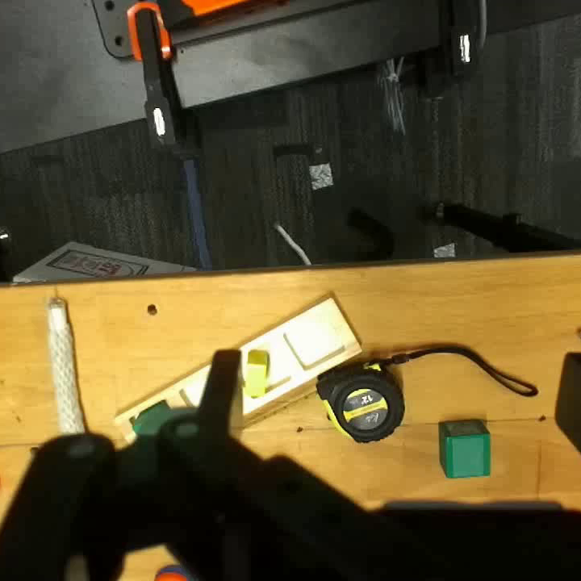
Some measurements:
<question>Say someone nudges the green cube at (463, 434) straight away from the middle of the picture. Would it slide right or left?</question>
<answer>Right</answer>
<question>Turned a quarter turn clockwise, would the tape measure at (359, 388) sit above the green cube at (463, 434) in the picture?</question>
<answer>Yes</answer>
